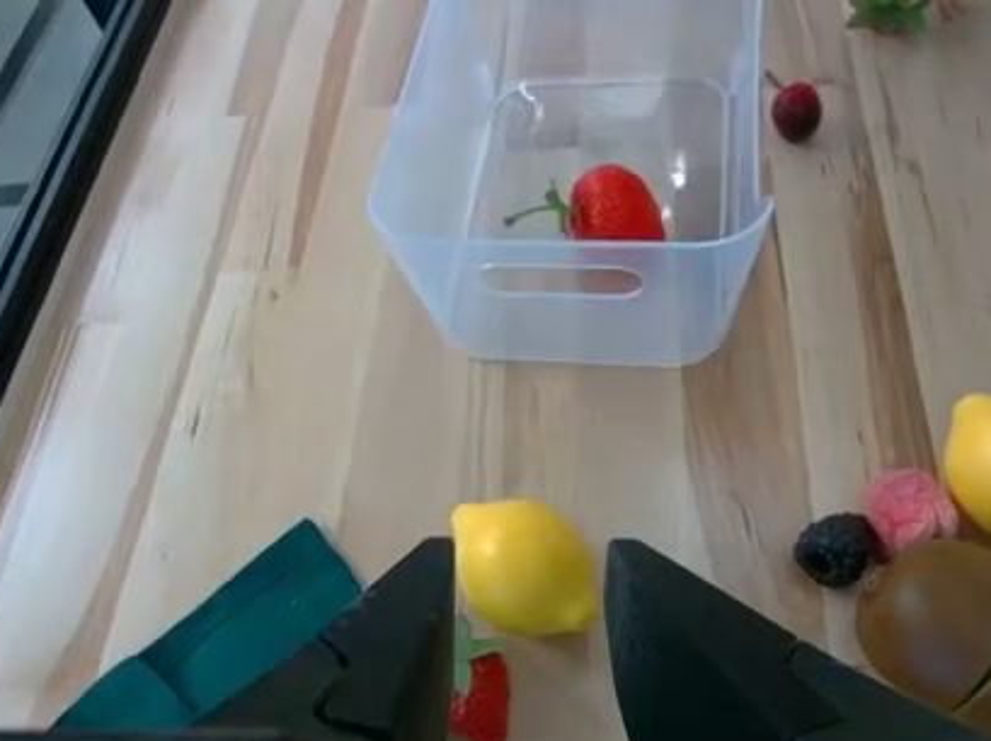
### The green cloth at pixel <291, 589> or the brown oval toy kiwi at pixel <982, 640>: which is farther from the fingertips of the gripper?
green cloth

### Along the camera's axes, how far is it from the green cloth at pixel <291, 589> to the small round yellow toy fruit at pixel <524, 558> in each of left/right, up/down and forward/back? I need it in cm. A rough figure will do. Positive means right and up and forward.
(+9, +2, -4)

